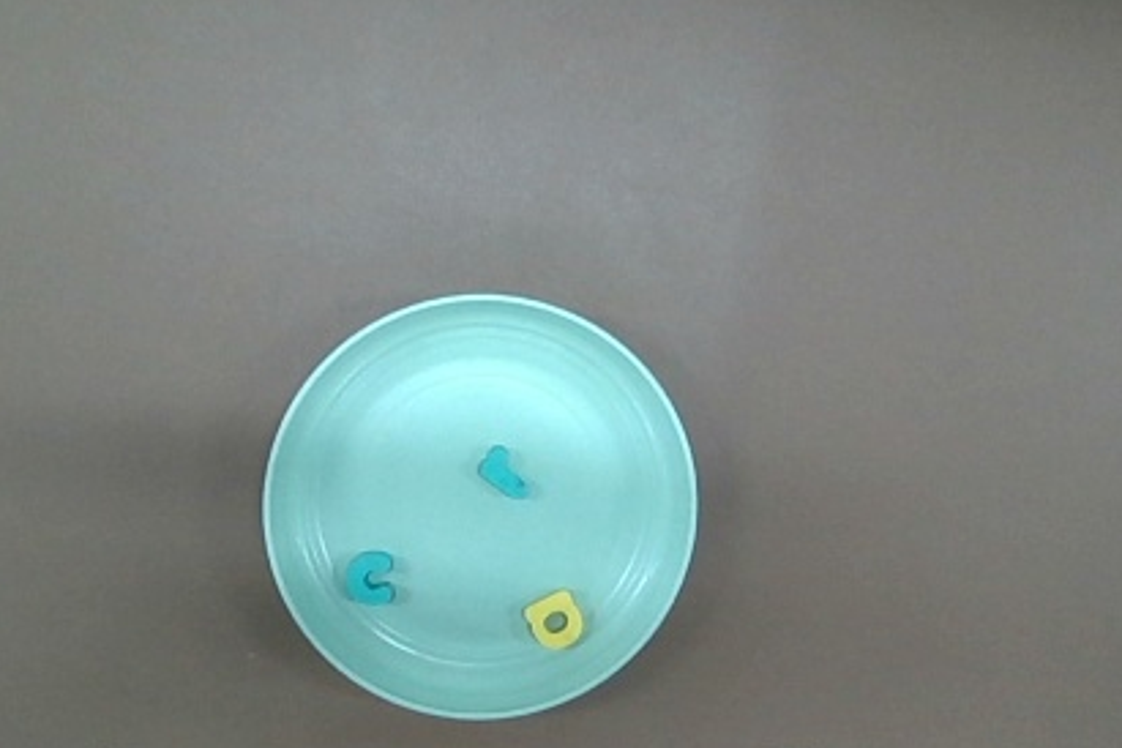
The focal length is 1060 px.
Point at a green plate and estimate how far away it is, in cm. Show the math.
Location: (386, 473)
Edges: (266, 506), (694, 506)
Apparent size = 694 - 266 = 428 px
True size ≈ 19.7 cm
Distance = focal length * true size / apparent size = 1060 * 19.7 / 428 = 48.8 cm
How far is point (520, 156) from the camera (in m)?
0.497
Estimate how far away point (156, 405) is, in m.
0.496
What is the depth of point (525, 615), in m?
0.508
